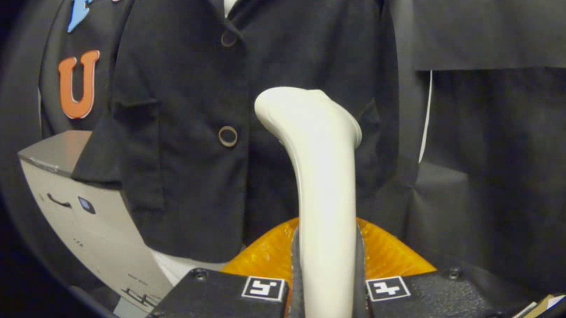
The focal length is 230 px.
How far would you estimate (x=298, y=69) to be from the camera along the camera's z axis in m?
0.237

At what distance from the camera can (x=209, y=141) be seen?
9.76 inches

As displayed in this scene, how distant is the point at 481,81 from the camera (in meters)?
0.449

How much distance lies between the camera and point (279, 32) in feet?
0.741

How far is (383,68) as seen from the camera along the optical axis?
10.97 inches

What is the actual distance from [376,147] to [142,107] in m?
0.305

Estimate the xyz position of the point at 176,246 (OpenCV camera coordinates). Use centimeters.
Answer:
(-15.7, 14.5, 27.1)

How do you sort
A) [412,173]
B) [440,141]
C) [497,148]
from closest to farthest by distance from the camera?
1. [497,148]
2. [440,141]
3. [412,173]

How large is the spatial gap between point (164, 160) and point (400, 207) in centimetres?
93.0

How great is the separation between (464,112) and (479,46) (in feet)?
0.934

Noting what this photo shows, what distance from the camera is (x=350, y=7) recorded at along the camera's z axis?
0.721ft

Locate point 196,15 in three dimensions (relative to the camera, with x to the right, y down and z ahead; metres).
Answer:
(-0.119, -0.188, 0.206)

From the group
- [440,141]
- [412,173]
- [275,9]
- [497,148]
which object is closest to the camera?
[275,9]

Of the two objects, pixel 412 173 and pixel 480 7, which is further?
pixel 412 173

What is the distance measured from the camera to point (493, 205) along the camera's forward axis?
1.567ft

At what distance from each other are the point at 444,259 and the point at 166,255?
3.178 ft

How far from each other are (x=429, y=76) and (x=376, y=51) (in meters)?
0.649

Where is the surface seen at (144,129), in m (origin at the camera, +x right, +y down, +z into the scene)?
(-0.172, -0.033, 0.237)

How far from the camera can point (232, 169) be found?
0.837 ft

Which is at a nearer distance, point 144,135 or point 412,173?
point 144,135

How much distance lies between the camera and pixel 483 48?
342 mm

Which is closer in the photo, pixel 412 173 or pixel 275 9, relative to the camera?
pixel 275 9

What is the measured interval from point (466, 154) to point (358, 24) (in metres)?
0.667
